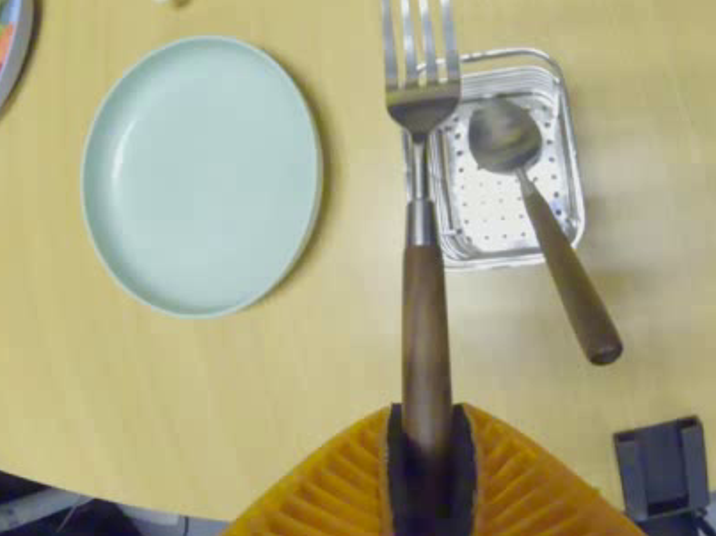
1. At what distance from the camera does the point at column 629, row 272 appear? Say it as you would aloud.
Twenty-nine centimetres
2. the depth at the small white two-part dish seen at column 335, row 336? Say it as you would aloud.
No small white two-part dish visible
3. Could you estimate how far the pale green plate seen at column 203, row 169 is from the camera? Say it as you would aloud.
Thirty-nine centimetres
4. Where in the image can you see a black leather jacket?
Not in the image
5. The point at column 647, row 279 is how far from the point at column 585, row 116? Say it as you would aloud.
Eleven centimetres
